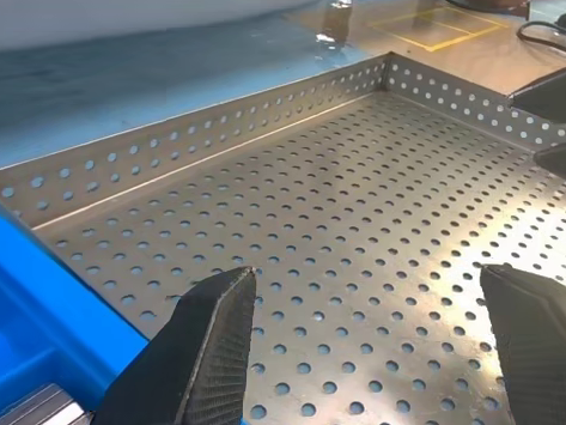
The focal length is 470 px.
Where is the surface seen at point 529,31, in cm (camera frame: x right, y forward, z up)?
(42.3, 78.3, 31.2)

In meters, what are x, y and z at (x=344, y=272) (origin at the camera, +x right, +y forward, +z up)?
(0.035, 0.260, -0.034)

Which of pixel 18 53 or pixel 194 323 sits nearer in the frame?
pixel 194 323

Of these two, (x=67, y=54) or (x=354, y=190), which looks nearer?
(x=354, y=190)

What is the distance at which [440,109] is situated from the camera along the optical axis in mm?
459

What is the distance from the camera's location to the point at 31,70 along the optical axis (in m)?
0.423

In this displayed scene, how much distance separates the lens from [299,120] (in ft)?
1.343

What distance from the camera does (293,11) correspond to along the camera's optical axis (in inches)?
26.82

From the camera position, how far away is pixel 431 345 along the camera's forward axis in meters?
0.221

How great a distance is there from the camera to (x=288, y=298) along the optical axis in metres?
0.240

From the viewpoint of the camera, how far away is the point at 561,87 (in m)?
0.228

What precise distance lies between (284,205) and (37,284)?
174 mm

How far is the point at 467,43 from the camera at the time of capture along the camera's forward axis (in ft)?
2.224

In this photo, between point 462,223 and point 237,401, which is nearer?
point 237,401

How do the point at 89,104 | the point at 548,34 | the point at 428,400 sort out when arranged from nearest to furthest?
the point at 428,400
the point at 89,104
the point at 548,34

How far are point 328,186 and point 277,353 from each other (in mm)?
152

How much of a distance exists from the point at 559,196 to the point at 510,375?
1.047ft

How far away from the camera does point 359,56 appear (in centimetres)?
56.0

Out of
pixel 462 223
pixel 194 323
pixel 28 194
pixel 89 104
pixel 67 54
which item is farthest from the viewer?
pixel 67 54

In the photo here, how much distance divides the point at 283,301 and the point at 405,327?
63mm

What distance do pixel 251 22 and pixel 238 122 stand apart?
12.64 inches

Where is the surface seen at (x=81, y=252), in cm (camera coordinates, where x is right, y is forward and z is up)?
(-10.7, 25.8, -2.2)

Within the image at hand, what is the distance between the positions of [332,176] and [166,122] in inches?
4.68
